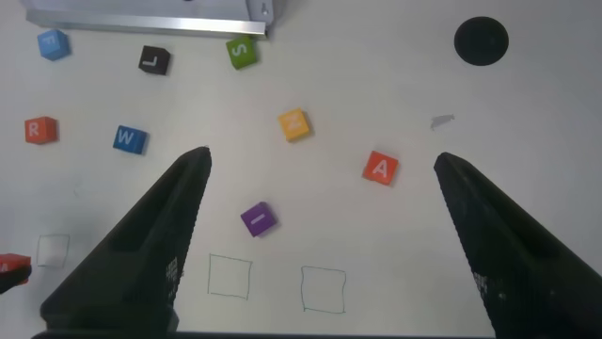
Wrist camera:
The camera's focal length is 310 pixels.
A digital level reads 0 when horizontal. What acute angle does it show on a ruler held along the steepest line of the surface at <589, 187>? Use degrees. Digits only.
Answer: 0
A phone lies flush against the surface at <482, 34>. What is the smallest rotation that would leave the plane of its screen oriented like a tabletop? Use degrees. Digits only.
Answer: 0
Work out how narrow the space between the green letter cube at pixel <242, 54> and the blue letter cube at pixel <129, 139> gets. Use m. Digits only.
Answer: 0.137
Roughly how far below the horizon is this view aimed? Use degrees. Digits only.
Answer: 82
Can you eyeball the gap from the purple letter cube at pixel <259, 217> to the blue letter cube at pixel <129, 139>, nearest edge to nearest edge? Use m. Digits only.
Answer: 0.153
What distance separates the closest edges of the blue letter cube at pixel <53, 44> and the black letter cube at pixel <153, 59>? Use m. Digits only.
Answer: 0.112
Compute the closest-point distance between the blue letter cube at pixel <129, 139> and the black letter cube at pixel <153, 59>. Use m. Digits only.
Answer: 0.072
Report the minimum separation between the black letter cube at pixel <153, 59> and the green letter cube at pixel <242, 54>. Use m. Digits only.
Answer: 0.077
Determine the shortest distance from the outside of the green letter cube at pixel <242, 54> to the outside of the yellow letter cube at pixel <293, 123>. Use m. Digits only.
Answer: 0.077
